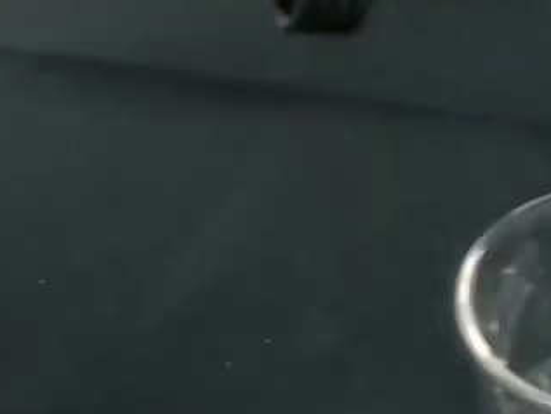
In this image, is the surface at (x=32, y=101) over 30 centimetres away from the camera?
Yes

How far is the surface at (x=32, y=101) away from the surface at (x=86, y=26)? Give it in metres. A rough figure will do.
~0.06 metres

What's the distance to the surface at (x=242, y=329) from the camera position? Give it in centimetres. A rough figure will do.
~39 centimetres

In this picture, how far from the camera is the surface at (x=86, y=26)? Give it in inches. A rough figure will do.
~22 inches

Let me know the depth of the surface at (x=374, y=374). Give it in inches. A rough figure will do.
~14 inches

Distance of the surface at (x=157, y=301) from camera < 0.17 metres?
No

